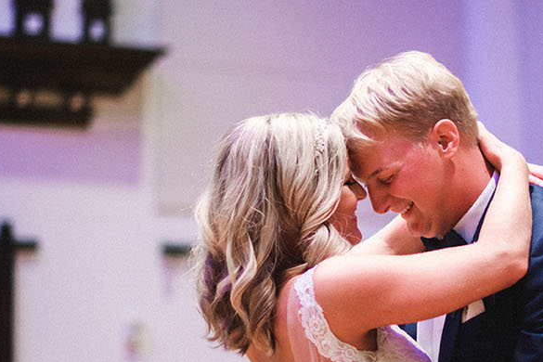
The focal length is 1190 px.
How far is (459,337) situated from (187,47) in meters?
8.44

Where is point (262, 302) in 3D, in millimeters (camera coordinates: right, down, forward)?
(-15, 201, 1983)

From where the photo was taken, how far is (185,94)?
10164 millimetres

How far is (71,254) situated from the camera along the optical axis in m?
9.65

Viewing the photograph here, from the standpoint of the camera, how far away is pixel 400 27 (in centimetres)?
1103

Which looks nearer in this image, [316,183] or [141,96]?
[316,183]

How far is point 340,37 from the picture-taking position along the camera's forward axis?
35.2ft

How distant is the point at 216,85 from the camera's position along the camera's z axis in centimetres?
1026

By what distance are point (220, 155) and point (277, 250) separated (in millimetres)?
201

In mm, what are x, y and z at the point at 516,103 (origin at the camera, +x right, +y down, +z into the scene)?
(2253, -714, 10936)

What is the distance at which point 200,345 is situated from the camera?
32.3ft

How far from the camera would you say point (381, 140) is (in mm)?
2093

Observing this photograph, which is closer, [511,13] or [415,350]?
[415,350]

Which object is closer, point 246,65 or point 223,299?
point 223,299

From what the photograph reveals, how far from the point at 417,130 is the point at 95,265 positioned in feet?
25.7

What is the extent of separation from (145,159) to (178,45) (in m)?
1.02

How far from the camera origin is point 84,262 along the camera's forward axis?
31.7 ft

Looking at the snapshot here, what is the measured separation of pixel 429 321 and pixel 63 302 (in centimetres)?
753

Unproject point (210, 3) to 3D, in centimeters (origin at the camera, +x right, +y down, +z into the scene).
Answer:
(-52, -152, 1036)

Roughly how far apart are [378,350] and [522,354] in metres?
0.27

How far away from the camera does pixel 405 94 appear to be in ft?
6.77
